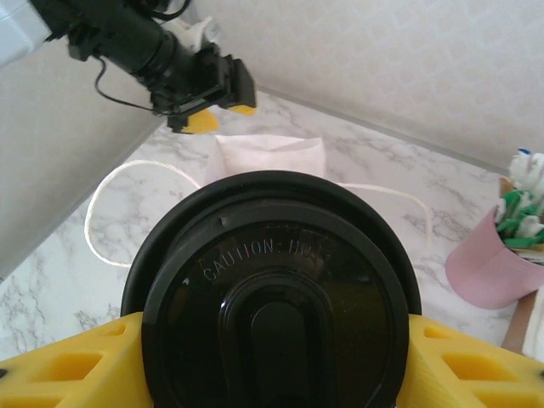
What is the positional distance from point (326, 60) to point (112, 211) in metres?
0.51

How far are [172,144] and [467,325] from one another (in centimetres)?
63.1

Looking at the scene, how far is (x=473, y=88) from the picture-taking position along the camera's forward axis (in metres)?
0.55

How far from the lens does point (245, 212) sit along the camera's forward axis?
80 millimetres

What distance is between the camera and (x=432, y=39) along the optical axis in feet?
1.71

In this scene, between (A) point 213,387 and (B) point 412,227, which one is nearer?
(A) point 213,387

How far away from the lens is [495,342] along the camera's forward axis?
46.7cm

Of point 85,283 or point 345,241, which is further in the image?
point 85,283

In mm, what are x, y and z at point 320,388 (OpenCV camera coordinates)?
(11, 44, 80)

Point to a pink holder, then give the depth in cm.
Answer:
[484,272], 43.1 cm

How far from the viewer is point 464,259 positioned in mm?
469

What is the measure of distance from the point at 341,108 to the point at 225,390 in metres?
0.72

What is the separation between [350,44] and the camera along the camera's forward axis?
60.4cm

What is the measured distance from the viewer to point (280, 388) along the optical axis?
0.257 ft

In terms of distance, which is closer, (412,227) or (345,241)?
(345,241)

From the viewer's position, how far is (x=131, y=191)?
26.19 inches

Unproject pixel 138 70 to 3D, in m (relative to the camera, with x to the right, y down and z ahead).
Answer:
(-0.124, -0.127, 0.312)

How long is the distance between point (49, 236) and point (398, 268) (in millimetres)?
700
